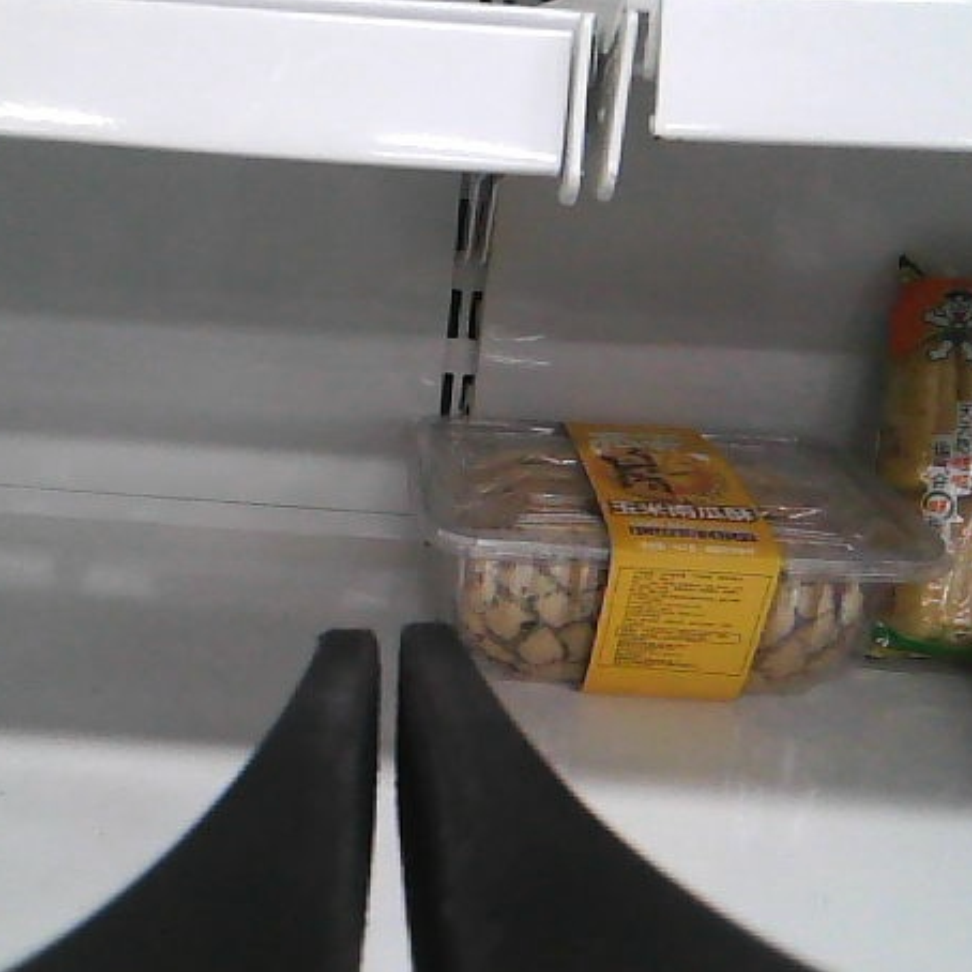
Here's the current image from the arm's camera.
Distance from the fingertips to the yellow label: 36.0 cm.
